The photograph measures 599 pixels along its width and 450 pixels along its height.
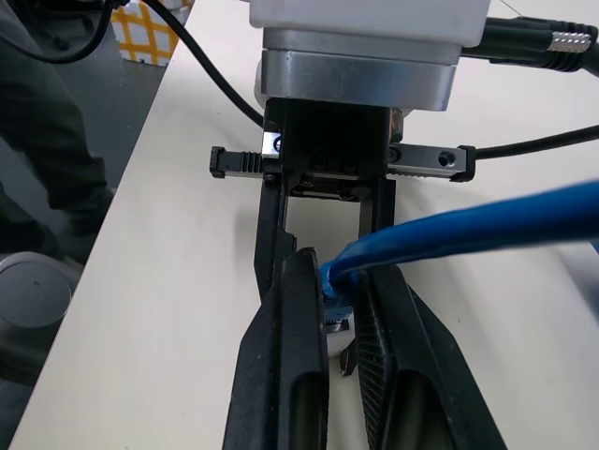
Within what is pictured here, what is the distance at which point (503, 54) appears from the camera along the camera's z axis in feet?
0.323

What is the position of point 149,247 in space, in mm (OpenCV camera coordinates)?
(-76, 11, 191)

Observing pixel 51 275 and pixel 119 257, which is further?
pixel 51 275

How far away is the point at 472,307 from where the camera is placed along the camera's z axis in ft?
0.623

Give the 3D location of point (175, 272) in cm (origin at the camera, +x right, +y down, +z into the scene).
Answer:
(-5.9, 2.2, 18.3)

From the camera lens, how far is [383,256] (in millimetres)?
67

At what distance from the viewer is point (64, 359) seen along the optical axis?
159 mm

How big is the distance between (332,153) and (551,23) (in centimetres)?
6.9

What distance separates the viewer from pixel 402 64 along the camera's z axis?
0.082 m

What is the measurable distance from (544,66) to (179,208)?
17.2 centimetres

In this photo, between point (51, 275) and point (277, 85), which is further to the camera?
point (51, 275)

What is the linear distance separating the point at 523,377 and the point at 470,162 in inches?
4.23

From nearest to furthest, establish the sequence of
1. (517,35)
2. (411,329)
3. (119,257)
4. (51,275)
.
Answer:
(411,329) → (517,35) → (119,257) → (51,275)

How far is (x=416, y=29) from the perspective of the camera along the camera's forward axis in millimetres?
75

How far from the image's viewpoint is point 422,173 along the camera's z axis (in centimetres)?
14.3

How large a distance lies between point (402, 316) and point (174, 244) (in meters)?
0.150

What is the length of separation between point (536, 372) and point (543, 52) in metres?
0.144

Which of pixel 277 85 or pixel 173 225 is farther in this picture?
pixel 173 225

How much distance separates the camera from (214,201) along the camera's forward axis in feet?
0.684

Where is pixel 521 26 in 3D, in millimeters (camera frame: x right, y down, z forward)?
(59, -52, 95)

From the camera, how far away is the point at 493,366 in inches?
6.81

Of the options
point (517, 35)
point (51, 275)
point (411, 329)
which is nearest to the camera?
point (411, 329)

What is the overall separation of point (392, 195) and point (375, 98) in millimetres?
51
